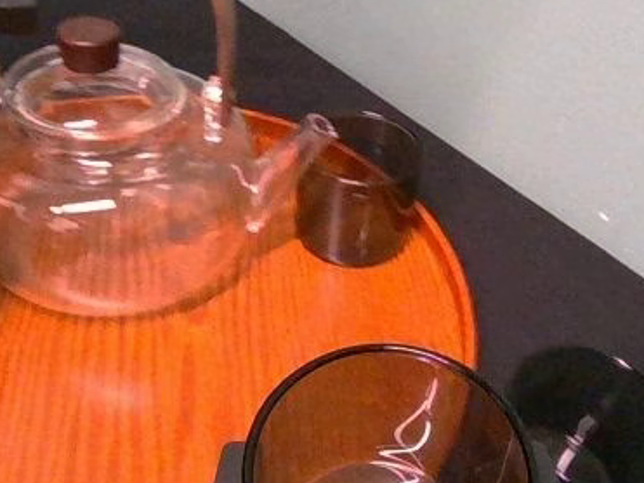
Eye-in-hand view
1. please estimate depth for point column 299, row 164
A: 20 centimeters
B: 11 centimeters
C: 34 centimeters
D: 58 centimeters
C
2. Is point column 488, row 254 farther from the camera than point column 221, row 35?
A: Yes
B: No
A
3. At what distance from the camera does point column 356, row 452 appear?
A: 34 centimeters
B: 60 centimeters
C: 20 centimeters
C
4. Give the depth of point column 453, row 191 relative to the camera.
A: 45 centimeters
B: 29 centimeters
A
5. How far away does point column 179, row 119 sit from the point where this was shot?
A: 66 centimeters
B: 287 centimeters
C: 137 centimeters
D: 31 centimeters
D
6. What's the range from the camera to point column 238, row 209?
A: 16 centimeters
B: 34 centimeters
B
